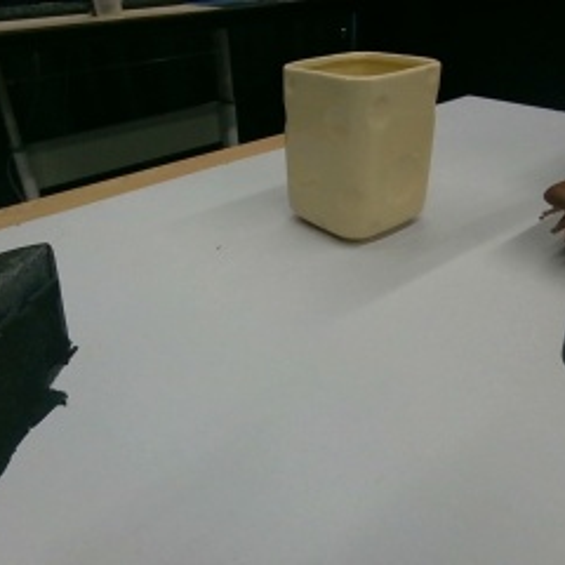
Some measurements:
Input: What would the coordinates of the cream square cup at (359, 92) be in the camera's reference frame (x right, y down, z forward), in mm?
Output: (47, -109, 294)
